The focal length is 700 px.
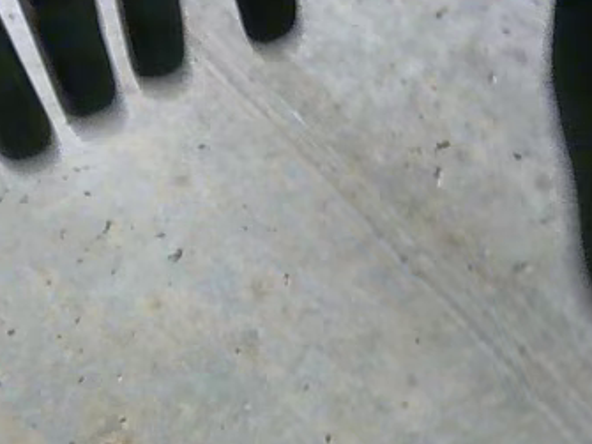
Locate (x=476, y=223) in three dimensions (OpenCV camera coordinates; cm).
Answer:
(13.3, 0.2, 51.8)

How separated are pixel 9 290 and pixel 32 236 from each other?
4.5 cm

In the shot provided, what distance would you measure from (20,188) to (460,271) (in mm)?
341

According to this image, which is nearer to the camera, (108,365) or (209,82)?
(108,365)

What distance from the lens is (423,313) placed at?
49.1 cm

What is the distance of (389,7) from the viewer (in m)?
0.599

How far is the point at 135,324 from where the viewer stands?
1.611ft

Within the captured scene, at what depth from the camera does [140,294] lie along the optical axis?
1.641 feet

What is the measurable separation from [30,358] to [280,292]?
0.603 ft

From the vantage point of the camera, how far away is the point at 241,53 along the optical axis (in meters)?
0.584

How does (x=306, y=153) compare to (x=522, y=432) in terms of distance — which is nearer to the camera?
(x=522, y=432)

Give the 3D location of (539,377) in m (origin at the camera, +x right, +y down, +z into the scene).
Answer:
(0.166, 0.106, 0.472)

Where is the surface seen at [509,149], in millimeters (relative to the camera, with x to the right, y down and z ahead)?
(164, -55, 543)

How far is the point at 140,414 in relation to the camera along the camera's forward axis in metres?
0.465

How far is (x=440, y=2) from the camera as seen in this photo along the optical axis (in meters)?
0.600

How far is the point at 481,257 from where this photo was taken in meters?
0.508

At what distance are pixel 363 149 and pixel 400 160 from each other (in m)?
0.030

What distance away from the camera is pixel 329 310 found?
49.3cm

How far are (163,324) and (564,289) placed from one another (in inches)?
11.28

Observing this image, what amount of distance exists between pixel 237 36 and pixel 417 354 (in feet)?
0.992
